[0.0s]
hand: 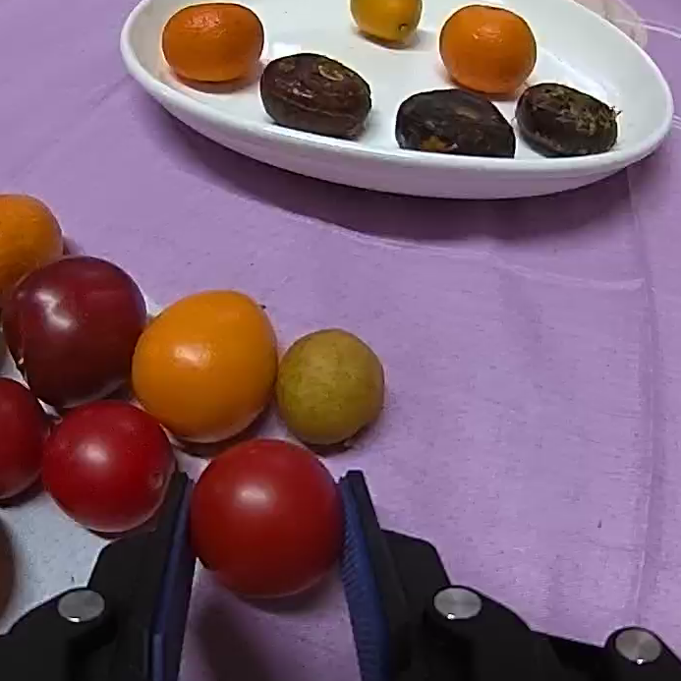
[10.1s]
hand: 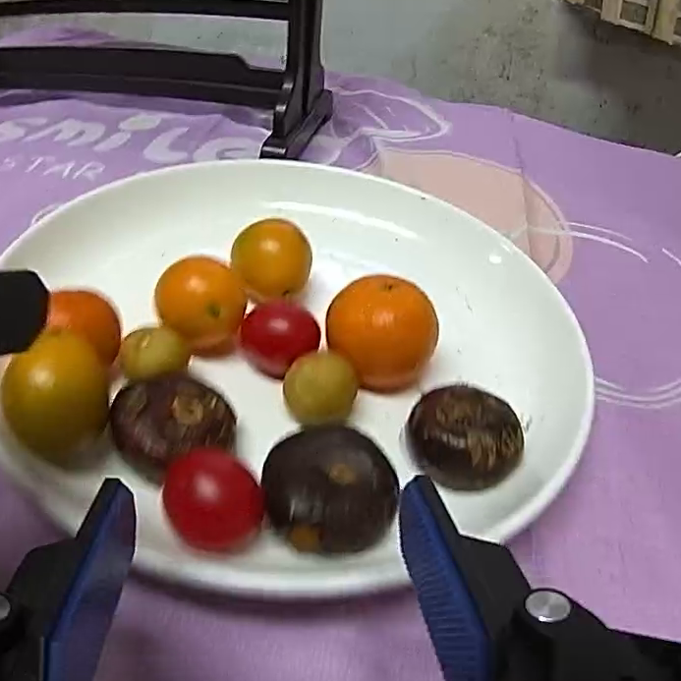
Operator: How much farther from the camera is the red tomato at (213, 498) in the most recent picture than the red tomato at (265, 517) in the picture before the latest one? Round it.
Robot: 7 centimeters
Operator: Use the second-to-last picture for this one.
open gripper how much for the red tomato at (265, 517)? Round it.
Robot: 3 centimeters
